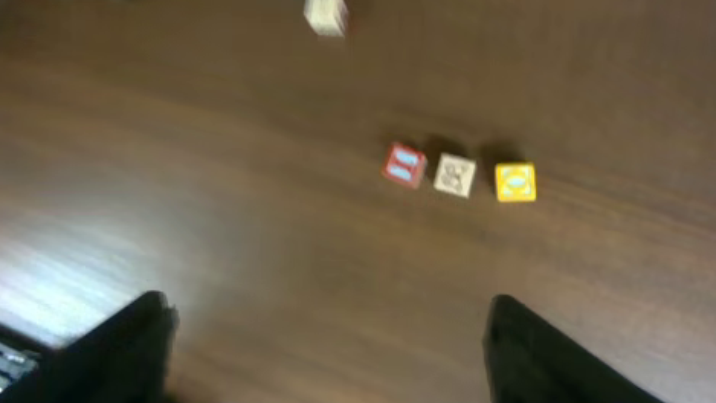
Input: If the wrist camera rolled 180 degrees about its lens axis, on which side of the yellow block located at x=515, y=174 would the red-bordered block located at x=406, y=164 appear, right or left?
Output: Right
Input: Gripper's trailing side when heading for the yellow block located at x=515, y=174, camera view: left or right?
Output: Left
